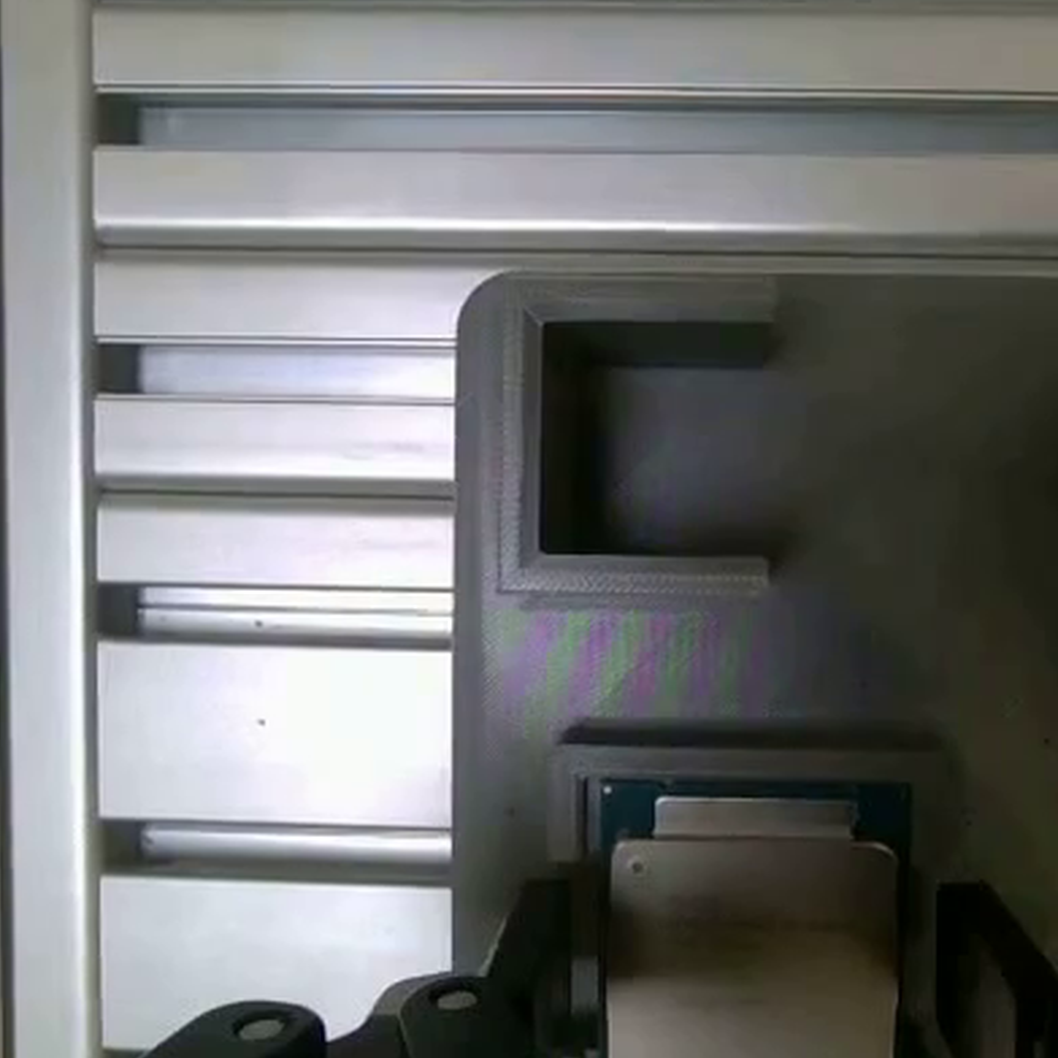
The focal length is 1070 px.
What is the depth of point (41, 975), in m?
0.18
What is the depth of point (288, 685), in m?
0.17
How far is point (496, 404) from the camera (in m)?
0.16
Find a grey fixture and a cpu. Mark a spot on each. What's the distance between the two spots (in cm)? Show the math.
Grey fixture: pixel (1029, 593), depth ≈ 16.1 cm
Cpu: pixel (745, 959), depth ≈ 15.0 cm
Gap in the image plane ≈ 6.8 cm
Depth gap = 16.1 - 15.0 = 1.1 cm
Straight-line distance = sqrt(gap in the image plane^2 + depth gap^2) = sqrt(6.8^2 + 1.1^2) = 6.9 cm
